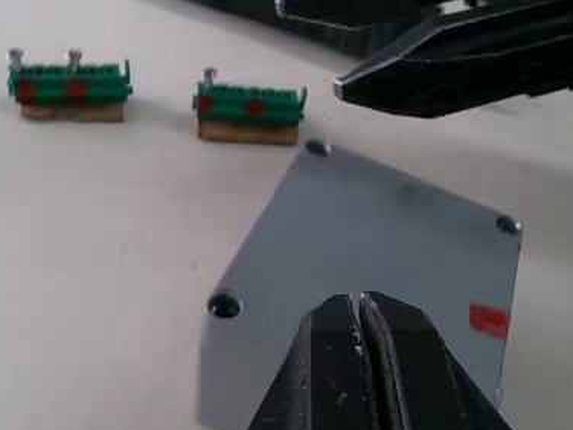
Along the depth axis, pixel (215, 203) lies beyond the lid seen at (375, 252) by 3 inches.
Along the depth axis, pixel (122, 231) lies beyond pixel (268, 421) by 6 inches.
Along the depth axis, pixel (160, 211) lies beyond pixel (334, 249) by 3 inches.
